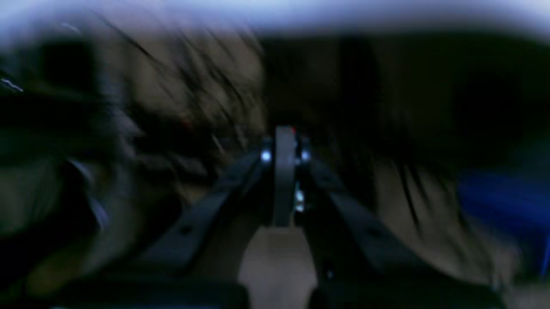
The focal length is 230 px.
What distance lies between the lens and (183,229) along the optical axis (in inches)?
2.40

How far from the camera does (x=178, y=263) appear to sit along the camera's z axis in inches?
1.99
